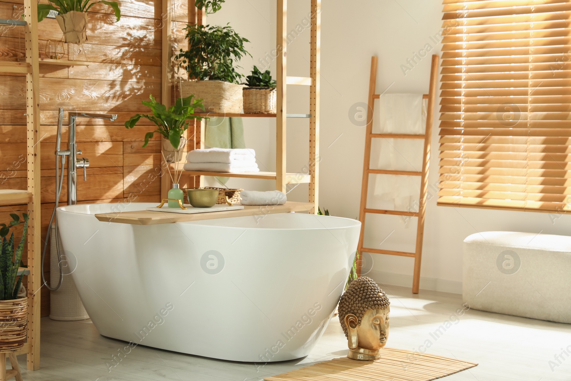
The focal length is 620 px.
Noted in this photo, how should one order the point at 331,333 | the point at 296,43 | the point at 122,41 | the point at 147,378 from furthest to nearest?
the point at 296,43, the point at 122,41, the point at 331,333, the point at 147,378

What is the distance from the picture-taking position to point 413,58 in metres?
4.57

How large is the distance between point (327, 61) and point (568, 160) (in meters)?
1.97

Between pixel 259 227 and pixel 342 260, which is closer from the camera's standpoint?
pixel 342 260

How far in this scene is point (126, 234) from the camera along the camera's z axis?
9.66ft

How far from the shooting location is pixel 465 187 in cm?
438

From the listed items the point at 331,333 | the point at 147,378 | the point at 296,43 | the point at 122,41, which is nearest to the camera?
the point at 147,378

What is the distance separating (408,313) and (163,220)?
1810mm

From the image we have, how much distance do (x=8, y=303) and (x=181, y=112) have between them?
1473 mm

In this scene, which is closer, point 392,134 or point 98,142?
point 98,142

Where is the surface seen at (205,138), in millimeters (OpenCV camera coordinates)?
(-573, -370, 4449)

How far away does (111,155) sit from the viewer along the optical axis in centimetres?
395

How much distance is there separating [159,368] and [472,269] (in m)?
2.14

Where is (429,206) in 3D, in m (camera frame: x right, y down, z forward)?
(1.05, 0.11, 4.54)

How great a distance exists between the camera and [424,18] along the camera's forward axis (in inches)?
178

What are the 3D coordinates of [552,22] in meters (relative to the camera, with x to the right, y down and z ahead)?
(1.74, -1.09, 4.05)

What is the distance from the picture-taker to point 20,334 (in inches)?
100

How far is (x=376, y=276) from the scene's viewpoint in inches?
189

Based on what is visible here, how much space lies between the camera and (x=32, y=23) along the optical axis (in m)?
2.73

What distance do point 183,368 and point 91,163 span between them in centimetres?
161

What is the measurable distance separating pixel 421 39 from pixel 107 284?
2.84 metres

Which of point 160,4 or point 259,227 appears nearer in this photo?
point 259,227

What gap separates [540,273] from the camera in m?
3.70
